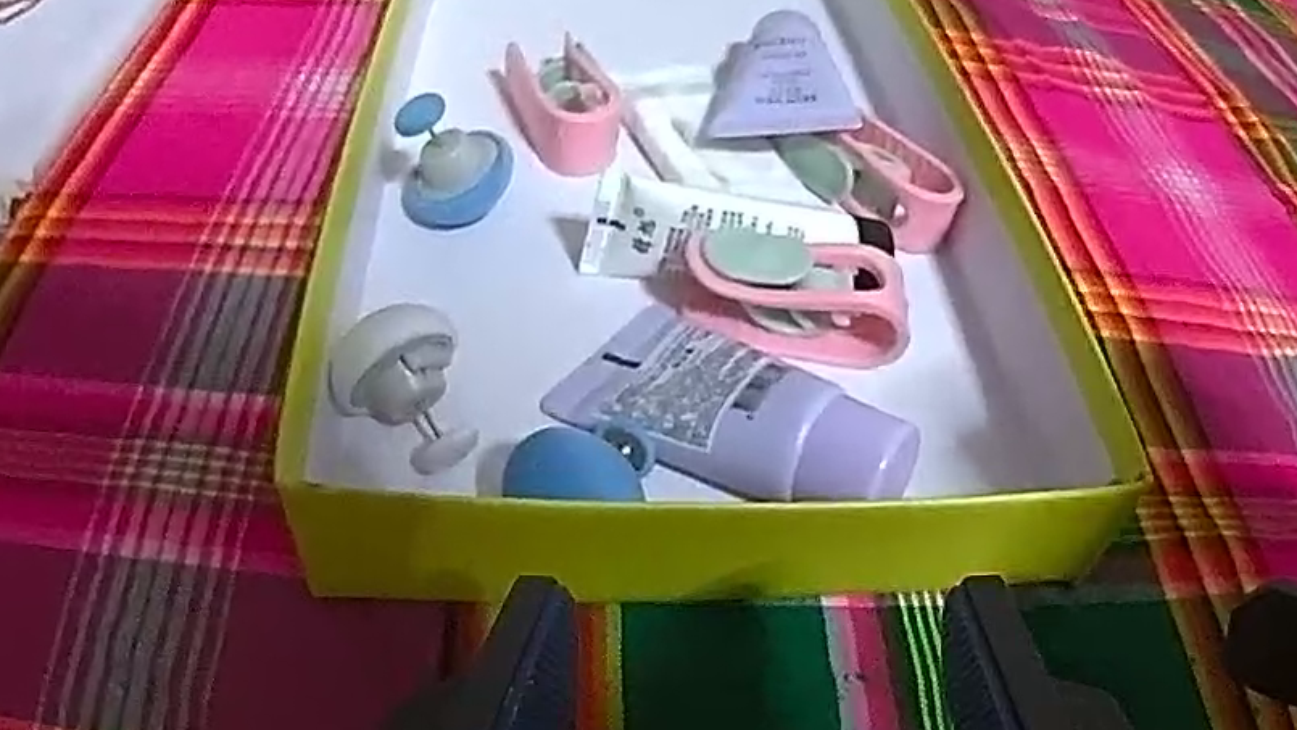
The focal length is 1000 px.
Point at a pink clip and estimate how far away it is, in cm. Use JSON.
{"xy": [803, 300], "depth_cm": 20.7}
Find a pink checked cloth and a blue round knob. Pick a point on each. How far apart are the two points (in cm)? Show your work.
Pink checked cloth: at (1294, 236), depth ≈ 32.1 cm
Blue round knob: at (572, 469), depth ≈ 16.0 cm
Difference in the image plane ≈ 22.9 cm
Depth difference = 32.1 - 16.0 = 16.1 cm
Distance = √(difference in the image plane² + depth difference²) = √(22.9² + 16.1²) = 28.0 cm
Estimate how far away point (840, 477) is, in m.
0.173
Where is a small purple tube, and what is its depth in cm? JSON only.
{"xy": [779, 74], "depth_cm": 26.1}
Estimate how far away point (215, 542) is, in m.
0.160
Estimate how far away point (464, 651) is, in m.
0.159
